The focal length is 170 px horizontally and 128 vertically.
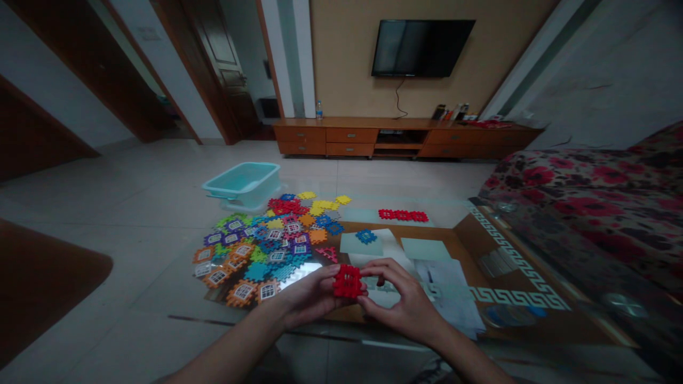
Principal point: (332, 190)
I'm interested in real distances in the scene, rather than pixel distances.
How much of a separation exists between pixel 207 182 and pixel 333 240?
48.1 cm

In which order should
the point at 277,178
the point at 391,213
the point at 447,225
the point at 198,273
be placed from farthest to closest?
the point at 447,225 → the point at 277,178 → the point at 391,213 → the point at 198,273

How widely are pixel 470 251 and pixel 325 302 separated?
2.788 feet

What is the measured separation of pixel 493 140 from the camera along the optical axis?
1560mm

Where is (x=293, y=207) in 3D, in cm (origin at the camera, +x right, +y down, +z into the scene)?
(-14.3, 8.1, 60.8)

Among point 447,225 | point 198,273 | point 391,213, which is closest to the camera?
point 198,273

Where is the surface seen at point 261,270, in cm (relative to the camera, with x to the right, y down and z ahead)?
(-17.7, 25.9, 41.0)

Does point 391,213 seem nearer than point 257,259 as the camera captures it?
No

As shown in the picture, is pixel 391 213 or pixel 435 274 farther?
pixel 435 274

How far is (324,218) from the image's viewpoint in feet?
1.85

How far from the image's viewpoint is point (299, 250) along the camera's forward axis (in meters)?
0.46

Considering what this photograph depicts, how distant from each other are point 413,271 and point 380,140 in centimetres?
159.9

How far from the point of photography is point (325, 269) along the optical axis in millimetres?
250

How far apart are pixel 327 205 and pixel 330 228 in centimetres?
13.6

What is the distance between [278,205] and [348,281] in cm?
44.6

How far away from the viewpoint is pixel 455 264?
2.391 feet

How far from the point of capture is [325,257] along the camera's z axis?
0.45 metres

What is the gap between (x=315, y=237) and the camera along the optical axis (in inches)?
19.46

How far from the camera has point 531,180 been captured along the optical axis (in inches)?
33.67

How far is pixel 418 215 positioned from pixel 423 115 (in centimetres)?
187.9

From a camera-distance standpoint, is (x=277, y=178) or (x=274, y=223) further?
(x=277, y=178)

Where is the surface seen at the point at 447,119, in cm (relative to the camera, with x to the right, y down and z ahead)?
(127.3, -105.8, 183.3)

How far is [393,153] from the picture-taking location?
1.86 metres
